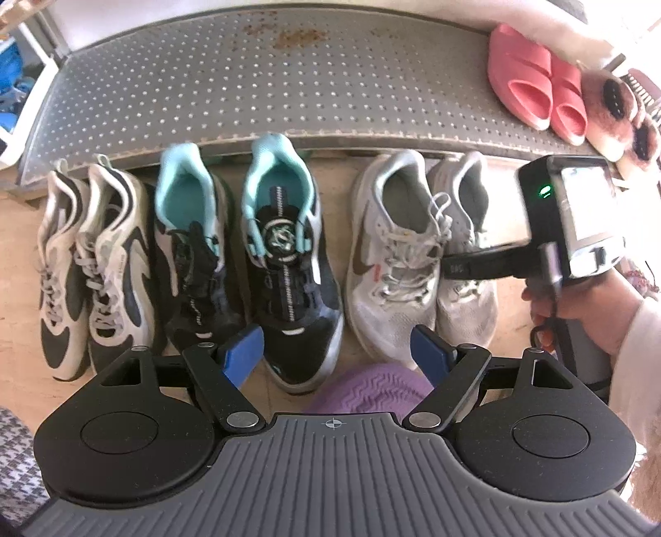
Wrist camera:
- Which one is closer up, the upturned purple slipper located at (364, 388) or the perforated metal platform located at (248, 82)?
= upturned purple slipper
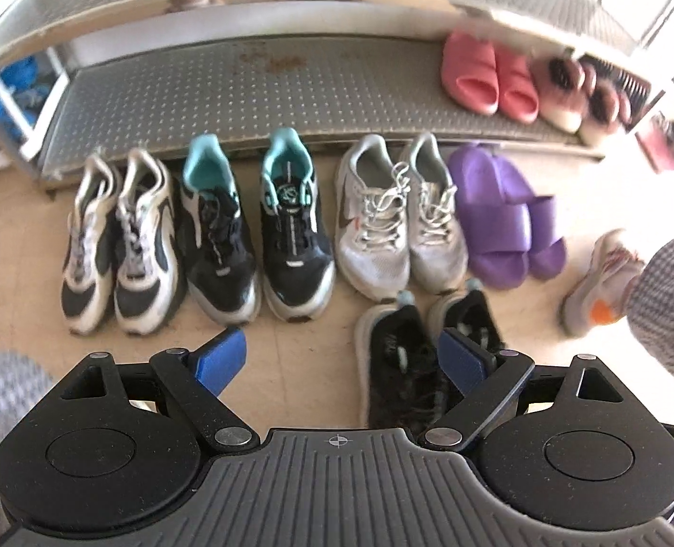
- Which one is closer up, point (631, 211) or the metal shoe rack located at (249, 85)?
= metal shoe rack located at (249, 85)
